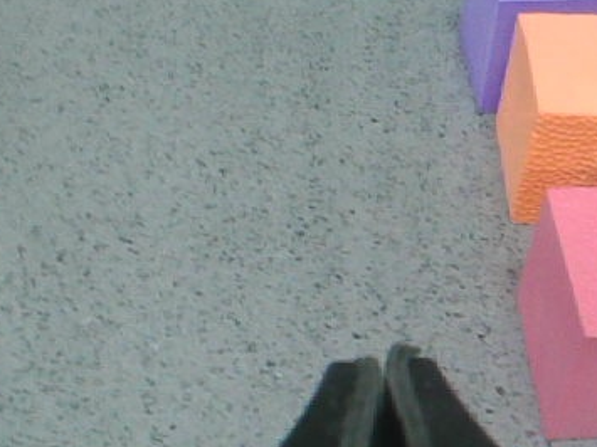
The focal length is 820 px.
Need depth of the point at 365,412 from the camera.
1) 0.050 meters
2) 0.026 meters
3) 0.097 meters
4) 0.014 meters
3)
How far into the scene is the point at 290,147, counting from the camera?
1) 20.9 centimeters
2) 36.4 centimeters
2)
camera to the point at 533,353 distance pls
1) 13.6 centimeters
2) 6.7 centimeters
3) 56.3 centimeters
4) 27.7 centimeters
4)
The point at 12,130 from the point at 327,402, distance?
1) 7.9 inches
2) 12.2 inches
2)
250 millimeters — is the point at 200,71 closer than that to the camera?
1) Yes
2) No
2)
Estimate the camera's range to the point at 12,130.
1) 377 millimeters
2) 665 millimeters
1)
